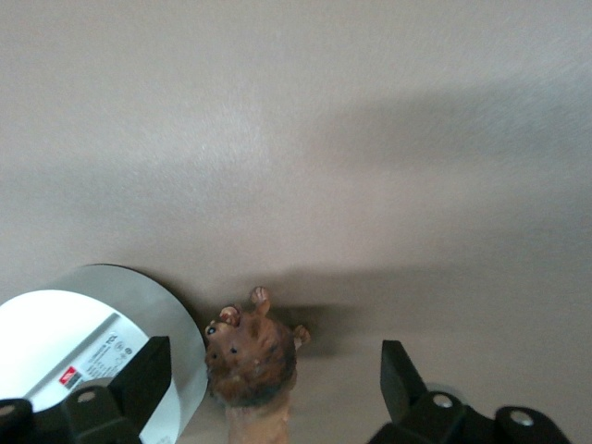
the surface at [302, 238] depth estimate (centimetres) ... 18.2
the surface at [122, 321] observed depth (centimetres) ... 17.1
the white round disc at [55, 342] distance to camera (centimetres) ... 18.1
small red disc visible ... No.
